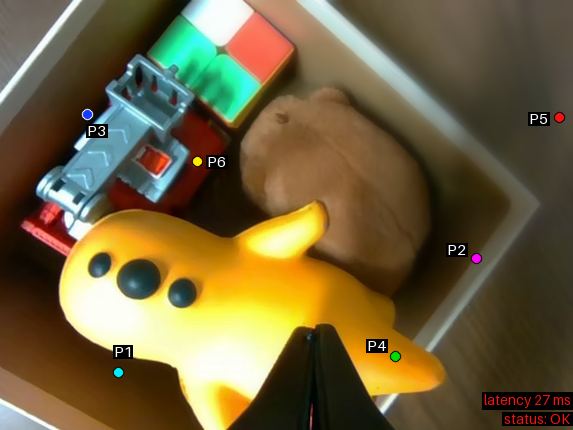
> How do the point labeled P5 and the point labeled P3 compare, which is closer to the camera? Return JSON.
{"estimate": "point labeled P3"}
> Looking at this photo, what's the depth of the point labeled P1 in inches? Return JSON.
{"estimate_in": 7}
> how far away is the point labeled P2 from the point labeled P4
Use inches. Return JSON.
{"estimate_in": 2}
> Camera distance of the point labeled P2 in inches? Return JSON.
{"estimate_in": 6}
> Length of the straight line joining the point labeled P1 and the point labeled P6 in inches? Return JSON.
{"estimate_in": 4}
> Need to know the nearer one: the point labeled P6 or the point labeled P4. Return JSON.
{"estimate": "point labeled P4"}
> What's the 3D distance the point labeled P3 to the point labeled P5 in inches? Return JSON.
{"estimate_in": 12}
